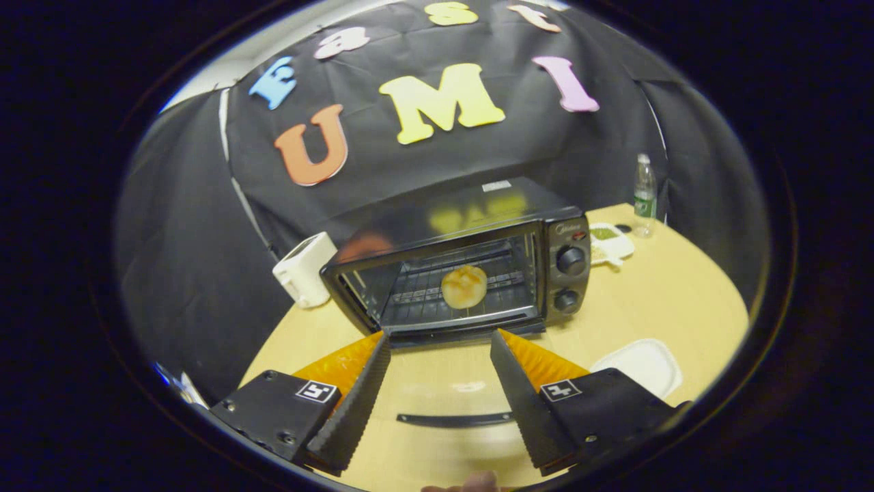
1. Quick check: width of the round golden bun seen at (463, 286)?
Just about 7.4 cm.
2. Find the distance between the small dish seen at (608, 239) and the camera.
39.3 cm or so.
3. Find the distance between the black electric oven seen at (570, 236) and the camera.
That's 20.8 cm.
